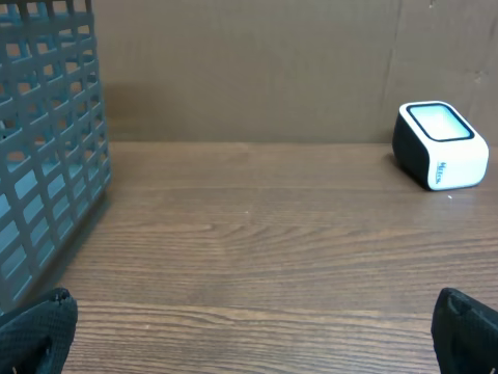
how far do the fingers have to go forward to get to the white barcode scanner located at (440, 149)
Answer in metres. ~0.347 m.
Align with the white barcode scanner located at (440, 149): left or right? Right.
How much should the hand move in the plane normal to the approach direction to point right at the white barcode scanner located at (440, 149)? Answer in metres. Right 0.251 m / down 0.075 m.
